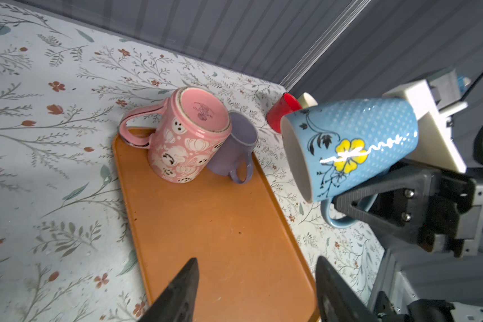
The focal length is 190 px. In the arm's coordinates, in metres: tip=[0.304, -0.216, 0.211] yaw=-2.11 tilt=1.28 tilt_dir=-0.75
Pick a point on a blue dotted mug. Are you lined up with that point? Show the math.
Blue dotted mug: pixel (351, 148)
Going straight down, the gripper lands at: (153, 313)
Offset right in the image ≈ 0.059 m
Offset up in the image ≈ 0.077 m
Image right, in the arm's axes = (cos(yaw), sin(yaw)) = (cos(-2.11), sin(-2.11)) = (-0.513, -0.858)
Image up, in the arm's axes = (-sin(yaw), cos(yaw)) = (0.858, -0.513)
Move = offset right × image right + offset up × image up = 0.059 × (-0.513, -0.858) + 0.077 × (0.858, -0.513) = (0.036, -0.090) m
Target = tip + move = (0.304, -0.216) + (0.036, -0.090) = (0.340, -0.306) m
Length of the move = √(0.036² + (-0.090)²) = 0.097 m
Lined up (within 0.02 m)? 0.097 ≥ 0.02, so no
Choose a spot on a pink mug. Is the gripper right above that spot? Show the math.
Pink mug: pixel (188, 137)
Going straight down, the gripper lands at: (153, 313)
Offset right in the image ≈ -0.037 m, ignoring height (the point only appears right of the landing spot because of the viewpoint)
Offset up in the image ≈ 0.148 m
Image right, in the arm's axes = (cos(yaw), sin(yaw)) = (cos(-2.11), sin(-2.11)) = (-0.513, -0.858)
Image up, in the arm's axes = (-sin(yaw), cos(yaw)) = (0.858, -0.513)
Move = offset right × image right + offset up × image up = -0.037 × (-0.513, -0.858) + 0.148 × (0.858, -0.513) = (0.146, -0.044) m
Target = tip + move = (0.304, -0.216) + (0.146, -0.044) = (0.450, -0.260) m
Length of the move = √(0.146² + (-0.044)²) = 0.152 m
Lined up (within 0.02 m)? 0.152 ≥ 0.02, so no
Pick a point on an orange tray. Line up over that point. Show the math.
Orange tray: pixel (220, 224)
Going straight down, the gripper lands at: (153, 313)
Offset right in the image ≈ 0.066 m
Offset up in the image ≈ 0.112 m
Image right, in the arm's axes = (cos(yaw), sin(yaw)) = (cos(-2.11), sin(-2.11)) = (-0.513, -0.858)
Image up, in the arm's axes = (-sin(yaw), cos(yaw)) = (0.858, -0.513)
Move = offset right × image right + offset up × image up = 0.066 × (-0.513, -0.858) + 0.112 × (0.858, -0.513) = (0.062, -0.114) m
Target = tip + move = (0.304, -0.216) + (0.062, -0.114) = (0.366, -0.330) m
Length of the move = √(0.062² + (-0.114)²) = 0.130 m
Lined up to begin with (within 0.02 m)? 0.130 ≥ 0.02, so no
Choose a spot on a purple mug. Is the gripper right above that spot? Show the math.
Purple mug: pixel (237, 148)
Going straight down, the gripper lands at: (153, 313)
Offset right in the image ≈ 0.045 m
Offset up in the image ≈ 0.199 m
Image right, in the arm's axes = (cos(yaw), sin(yaw)) = (cos(-2.11), sin(-2.11)) = (-0.513, -0.858)
Image up, in the arm's axes = (-sin(yaw), cos(yaw)) = (0.858, -0.513)
Move = offset right × image right + offset up × image up = 0.045 × (-0.513, -0.858) + 0.199 × (0.858, -0.513) = (0.148, -0.141) m
Target = tip + move = (0.304, -0.216) + (0.148, -0.141) = (0.452, -0.357) m
Length of the move = √(0.148² + (-0.141)²) = 0.204 m
Lined up (within 0.02 m)? 0.204 ≥ 0.02, so no
